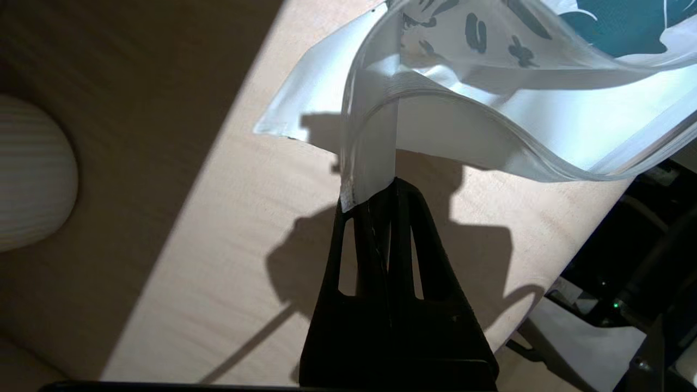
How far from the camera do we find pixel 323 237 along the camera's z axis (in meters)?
0.198

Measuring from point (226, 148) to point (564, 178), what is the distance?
0.574 feet

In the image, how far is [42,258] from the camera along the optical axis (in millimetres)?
223

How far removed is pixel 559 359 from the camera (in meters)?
0.681

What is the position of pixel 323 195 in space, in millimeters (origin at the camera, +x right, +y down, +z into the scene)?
(-14, -3, 195)

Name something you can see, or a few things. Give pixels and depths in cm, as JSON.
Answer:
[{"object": "bag", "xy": [489, 82], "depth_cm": 16.1}]

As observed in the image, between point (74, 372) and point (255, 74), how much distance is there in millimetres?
230

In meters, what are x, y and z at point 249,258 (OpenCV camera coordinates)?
(-0.057, 0.033, 0.204)

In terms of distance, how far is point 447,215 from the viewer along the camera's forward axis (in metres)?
0.185

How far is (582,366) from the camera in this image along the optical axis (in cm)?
67.7

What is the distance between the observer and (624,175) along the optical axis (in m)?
0.157

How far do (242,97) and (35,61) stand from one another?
0.413 feet

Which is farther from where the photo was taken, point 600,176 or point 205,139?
point 205,139

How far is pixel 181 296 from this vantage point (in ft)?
0.698

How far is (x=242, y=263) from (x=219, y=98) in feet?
0.306

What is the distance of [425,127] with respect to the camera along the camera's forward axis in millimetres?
166

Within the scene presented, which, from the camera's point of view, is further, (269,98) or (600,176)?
(269,98)

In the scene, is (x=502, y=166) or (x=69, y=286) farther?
(x=69, y=286)
